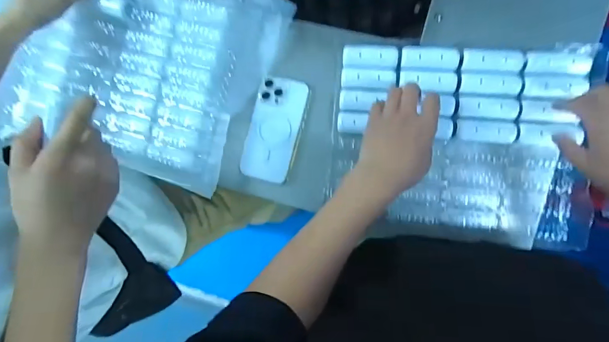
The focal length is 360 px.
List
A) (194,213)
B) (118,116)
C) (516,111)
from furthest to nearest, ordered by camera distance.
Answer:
(194,213) > (118,116) > (516,111)

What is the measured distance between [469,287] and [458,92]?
27.8cm

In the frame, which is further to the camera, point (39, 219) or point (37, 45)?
point (37, 45)

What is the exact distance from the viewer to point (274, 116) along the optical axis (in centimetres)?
57.5

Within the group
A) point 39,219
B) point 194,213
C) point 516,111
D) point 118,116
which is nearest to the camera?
point 39,219

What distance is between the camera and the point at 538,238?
1.726 ft

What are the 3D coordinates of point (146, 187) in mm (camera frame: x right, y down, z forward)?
(-255, 26, 584)

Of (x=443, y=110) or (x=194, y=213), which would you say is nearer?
(x=443, y=110)

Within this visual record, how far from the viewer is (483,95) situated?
496mm

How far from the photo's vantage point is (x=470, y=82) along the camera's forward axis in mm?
499

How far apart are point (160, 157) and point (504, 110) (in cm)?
48.8

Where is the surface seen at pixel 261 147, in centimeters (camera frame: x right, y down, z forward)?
(-6.8, -3.7, 57.7)

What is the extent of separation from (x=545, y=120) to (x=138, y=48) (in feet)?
1.968

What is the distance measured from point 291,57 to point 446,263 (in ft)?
1.285

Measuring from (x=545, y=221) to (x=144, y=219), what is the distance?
1.891ft

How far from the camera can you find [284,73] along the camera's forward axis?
0.573 meters

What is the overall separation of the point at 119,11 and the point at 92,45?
0.066m

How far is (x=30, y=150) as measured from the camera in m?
0.338

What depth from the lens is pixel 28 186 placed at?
317mm

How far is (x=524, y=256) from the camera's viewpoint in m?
0.488

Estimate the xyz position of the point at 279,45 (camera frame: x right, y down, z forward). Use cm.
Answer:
(-4.0, -19.7, 56.5)

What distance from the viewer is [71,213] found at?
0.329m

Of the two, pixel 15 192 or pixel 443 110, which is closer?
pixel 15 192
